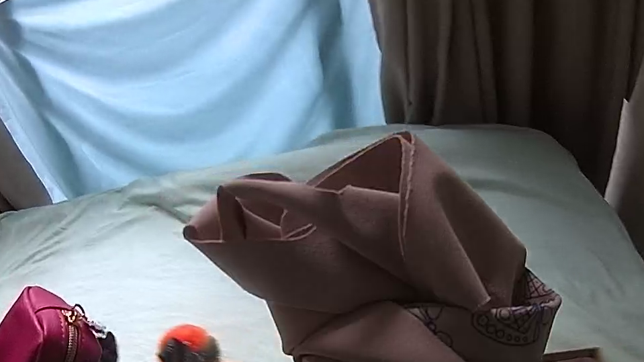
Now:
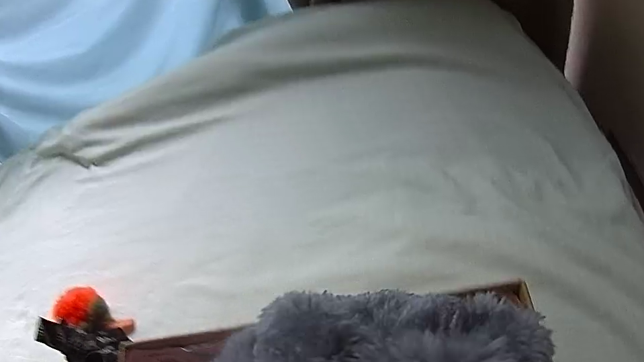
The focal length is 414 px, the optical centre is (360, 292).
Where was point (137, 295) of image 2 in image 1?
[246, 344]
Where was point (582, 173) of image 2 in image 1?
[625, 284]
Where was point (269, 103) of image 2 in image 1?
hidden
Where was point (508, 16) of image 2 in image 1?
[568, 153]
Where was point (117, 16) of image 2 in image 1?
[220, 91]
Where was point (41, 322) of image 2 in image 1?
[168, 343]
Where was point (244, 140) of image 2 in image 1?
hidden
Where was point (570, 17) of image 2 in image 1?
[613, 155]
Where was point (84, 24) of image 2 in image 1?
[186, 89]
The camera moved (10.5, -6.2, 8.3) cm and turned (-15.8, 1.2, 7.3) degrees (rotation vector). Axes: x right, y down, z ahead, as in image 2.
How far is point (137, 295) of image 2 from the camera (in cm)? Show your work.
In image 1: (246, 344)
Lens distortion: too large to triangulate
Estimated depth ≈ 44.1 cm
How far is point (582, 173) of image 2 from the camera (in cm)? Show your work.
In image 1: (625, 284)
Lens distortion: too large to triangulate
Estimated depth ≈ 38.3 cm
